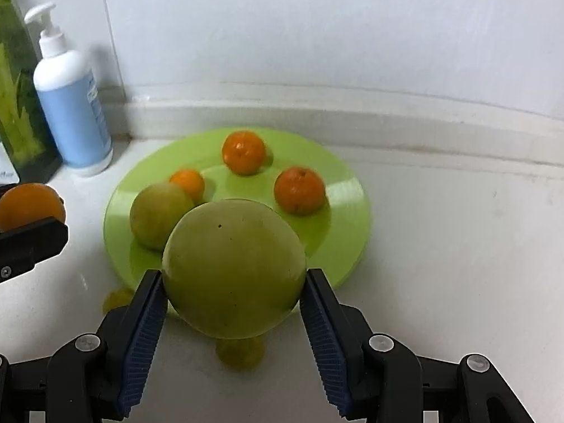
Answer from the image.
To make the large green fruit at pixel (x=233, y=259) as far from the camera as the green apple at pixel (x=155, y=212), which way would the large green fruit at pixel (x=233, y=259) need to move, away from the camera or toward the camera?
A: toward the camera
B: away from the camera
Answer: B
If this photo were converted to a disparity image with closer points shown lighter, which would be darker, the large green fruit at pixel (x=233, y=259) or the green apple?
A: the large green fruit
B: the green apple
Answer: B
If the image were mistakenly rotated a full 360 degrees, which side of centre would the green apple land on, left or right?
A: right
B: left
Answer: B
